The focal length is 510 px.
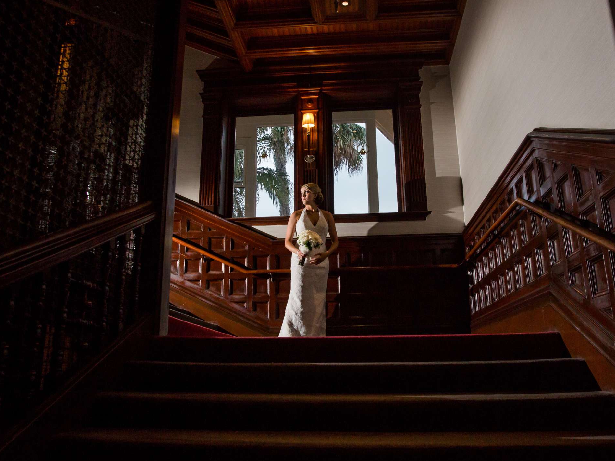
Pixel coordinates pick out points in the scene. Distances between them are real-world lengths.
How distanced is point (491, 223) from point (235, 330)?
3.17 metres

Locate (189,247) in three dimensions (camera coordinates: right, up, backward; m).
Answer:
(-1.46, -0.21, -6.40)

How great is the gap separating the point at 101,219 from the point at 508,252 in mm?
3251

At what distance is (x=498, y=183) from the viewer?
4.64m

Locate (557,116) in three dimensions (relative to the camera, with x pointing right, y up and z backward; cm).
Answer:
(164, 75, -335)

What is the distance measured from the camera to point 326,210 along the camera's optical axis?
6965 mm

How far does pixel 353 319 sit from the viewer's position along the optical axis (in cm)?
629

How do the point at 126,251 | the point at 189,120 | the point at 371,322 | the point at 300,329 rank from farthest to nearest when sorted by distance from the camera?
the point at 189,120 → the point at 371,322 → the point at 300,329 → the point at 126,251

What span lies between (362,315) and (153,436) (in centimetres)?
447

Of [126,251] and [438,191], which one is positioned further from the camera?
[438,191]

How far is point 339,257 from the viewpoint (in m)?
6.62

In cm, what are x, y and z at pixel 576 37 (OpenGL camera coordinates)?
(160, 116, -304)

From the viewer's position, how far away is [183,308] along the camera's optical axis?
6072mm

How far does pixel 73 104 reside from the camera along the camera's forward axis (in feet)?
8.35

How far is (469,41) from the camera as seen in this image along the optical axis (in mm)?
6041

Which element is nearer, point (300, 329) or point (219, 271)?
point (300, 329)

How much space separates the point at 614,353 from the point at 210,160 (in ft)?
19.4

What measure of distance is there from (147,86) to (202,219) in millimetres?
3419

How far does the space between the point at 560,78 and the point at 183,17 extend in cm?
259

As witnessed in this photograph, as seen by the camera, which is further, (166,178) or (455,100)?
(455,100)

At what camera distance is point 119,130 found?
3003 millimetres

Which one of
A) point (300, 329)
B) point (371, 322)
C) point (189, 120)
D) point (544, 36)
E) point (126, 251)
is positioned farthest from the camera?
point (189, 120)

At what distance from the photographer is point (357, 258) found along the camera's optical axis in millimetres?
6629
